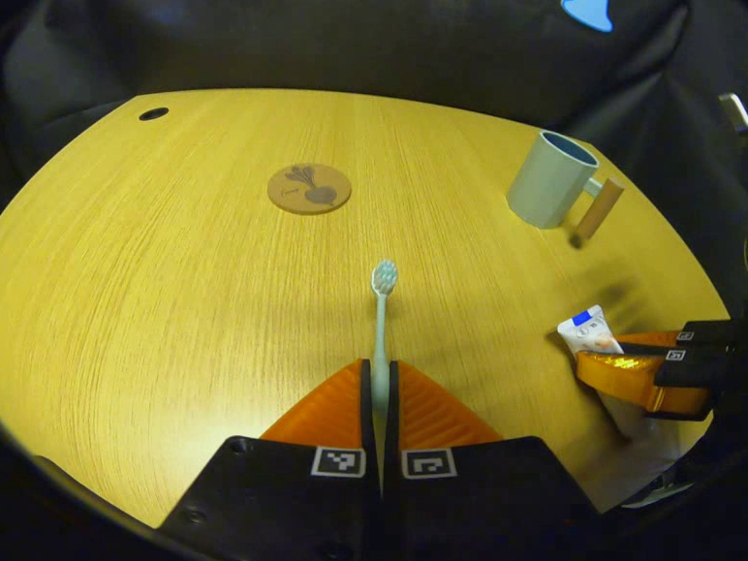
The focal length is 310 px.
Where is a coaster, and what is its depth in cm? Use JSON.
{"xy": [309, 189], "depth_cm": 27.4}
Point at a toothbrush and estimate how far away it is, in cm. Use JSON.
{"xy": [382, 309], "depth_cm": 17.0}
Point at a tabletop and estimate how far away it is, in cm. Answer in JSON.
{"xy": [153, 291], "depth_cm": 16.7}
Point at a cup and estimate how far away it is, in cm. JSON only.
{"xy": [548, 192], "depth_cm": 27.2}
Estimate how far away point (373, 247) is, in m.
0.24
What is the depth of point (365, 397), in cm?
10.6
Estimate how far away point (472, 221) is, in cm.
28.8
